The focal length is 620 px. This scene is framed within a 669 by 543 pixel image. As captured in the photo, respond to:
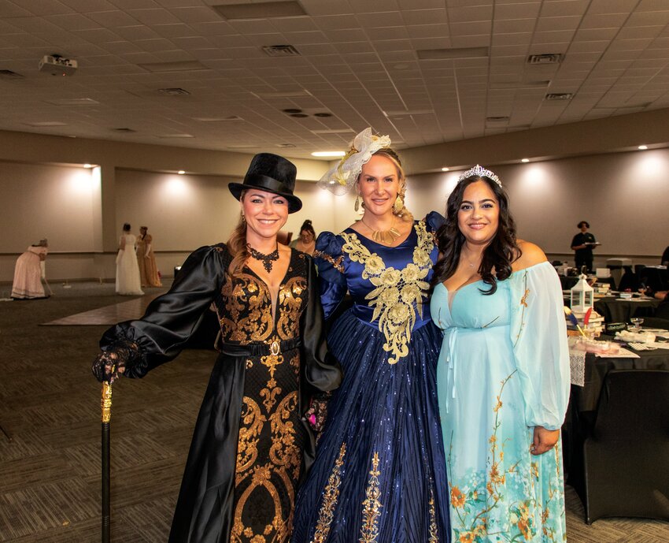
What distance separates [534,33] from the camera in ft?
25.1

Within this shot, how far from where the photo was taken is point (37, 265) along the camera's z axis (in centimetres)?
1310

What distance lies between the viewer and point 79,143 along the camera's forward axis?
16.1 metres

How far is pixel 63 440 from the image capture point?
421 centimetres

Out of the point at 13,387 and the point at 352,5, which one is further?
the point at 352,5

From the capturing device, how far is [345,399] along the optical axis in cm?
243

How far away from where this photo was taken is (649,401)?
2.96 meters

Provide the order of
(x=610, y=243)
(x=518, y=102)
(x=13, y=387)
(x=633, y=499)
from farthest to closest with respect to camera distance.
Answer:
(x=610, y=243), (x=518, y=102), (x=13, y=387), (x=633, y=499)

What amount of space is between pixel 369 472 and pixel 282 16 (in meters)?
6.03

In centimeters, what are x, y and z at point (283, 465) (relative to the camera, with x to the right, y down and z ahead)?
(-19, 71, 230)

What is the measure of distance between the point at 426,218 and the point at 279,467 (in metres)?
1.20

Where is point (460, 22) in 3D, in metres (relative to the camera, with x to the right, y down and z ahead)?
(1.46, -2.89, 7.23)

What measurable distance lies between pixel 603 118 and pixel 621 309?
885 cm

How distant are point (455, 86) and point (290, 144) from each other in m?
7.06

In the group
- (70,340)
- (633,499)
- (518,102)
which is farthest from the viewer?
(518,102)

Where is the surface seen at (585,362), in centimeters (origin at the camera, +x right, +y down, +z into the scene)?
(126, 46, 314)

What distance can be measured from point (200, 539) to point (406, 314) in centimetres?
111

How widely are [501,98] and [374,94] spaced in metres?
2.41

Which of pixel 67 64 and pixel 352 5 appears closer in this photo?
pixel 352 5

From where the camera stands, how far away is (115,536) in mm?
2908

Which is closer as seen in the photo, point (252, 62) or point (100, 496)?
point (100, 496)

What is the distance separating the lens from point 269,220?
2.25 m

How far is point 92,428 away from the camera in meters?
4.43
